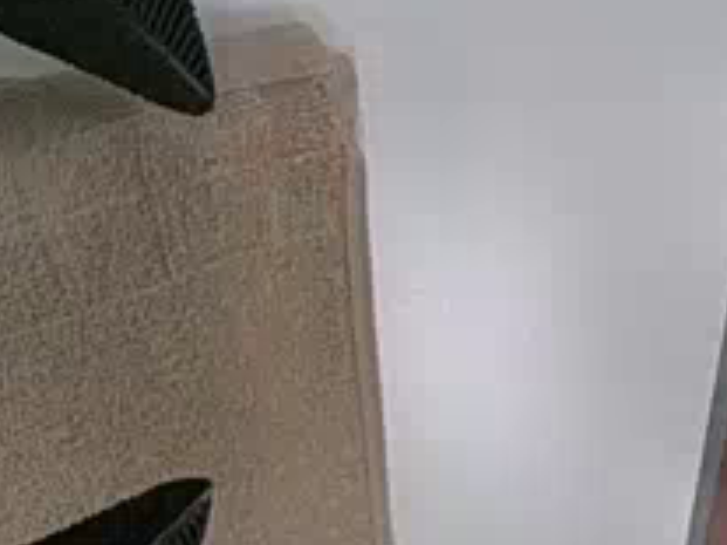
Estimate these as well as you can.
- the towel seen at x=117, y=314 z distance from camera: 9 in
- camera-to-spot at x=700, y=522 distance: 99 in
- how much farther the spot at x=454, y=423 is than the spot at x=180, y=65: 6 in
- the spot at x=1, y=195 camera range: 8 in
